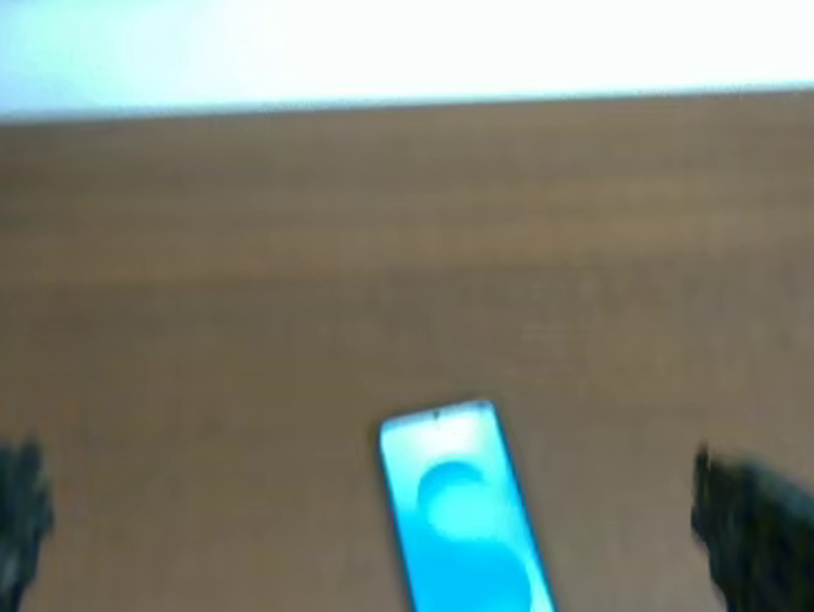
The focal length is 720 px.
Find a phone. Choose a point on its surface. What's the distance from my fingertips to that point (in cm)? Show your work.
Where the fingertips would meet: pixel (378, 487), depth ≈ 9.5 cm
Phone: pixel (476, 573), depth ≈ 38.9 cm
Ahead = object depth - fingertip depth = 38.9 - 9.5 = 29.4 cm
Right of the fingertips ≈ 5.0 cm
Down from the fingertips ≈ 15.1 cm
Distance = √(ahead² + right² + down²) = √(29.4² + 5.0² + 15.1²) = 33.4 cm
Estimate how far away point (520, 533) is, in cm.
40.0
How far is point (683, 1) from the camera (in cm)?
51.2
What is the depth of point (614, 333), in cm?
46.4
